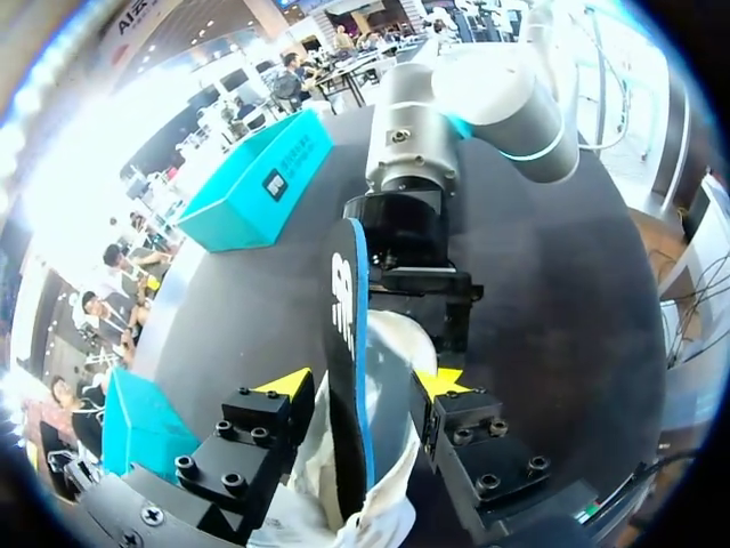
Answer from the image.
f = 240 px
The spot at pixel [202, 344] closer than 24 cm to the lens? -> No.
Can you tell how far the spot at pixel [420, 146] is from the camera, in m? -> The camera is 0.185 m from the spot at pixel [420, 146].
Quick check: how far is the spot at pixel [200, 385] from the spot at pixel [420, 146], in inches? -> About 19.7 in.
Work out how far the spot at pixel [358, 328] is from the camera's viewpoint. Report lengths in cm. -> Its depth is about 10.3 cm.
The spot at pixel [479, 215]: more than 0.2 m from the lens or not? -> Yes.
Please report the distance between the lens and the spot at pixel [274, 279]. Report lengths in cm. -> About 39.7 cm from the camera.
